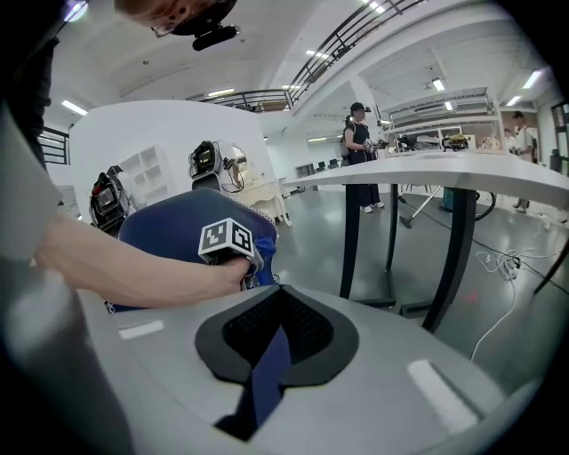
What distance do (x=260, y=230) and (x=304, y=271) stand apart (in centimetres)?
89.7

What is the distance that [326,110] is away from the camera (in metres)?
3.268

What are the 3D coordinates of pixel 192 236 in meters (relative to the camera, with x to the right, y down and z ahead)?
(-0.232, 0.034, 0.299)

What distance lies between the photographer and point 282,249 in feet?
5.208

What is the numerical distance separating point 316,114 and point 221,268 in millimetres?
4939

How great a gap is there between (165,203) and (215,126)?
7.384 feet

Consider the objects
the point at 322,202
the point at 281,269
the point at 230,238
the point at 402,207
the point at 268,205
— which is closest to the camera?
the point at 230,238

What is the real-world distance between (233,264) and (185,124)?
253.6 cm

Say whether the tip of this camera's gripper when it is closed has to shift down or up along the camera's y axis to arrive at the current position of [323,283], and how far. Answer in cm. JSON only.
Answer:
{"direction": "down", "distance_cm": 40.9}

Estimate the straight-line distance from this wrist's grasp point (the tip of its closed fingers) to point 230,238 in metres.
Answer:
0.140

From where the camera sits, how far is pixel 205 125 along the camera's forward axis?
1.676 m

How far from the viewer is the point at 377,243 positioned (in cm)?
110.4

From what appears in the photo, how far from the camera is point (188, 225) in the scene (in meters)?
0.298

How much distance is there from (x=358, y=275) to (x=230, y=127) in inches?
102.53

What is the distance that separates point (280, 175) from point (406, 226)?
4253mm

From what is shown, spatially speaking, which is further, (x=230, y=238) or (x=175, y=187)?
(x=175, y=187)

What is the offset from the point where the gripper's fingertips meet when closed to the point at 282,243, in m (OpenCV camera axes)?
(-0.029, 0.209, 1.593)

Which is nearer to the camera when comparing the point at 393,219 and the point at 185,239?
the point at 185,239

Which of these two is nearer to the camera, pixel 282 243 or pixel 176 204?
pixel 176 204

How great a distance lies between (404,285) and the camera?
624 mm

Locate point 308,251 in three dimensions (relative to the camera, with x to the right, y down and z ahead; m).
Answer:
(0.245, 0.305, 1.407)

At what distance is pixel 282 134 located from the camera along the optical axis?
448.7 cm

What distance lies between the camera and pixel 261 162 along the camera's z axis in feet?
7.144

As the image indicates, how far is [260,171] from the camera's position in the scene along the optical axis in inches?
86.57

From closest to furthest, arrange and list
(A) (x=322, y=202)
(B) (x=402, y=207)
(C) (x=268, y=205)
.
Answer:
1. (B) (x=402, y=207)
2. (C) (x=268, y=205)
3. (A) (x=322, y=202)

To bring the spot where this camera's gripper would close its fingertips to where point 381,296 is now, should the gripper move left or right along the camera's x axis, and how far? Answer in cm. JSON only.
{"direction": "right", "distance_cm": 58.5}

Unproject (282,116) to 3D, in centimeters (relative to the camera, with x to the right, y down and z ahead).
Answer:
(-8.4, -318.0, 340.8)
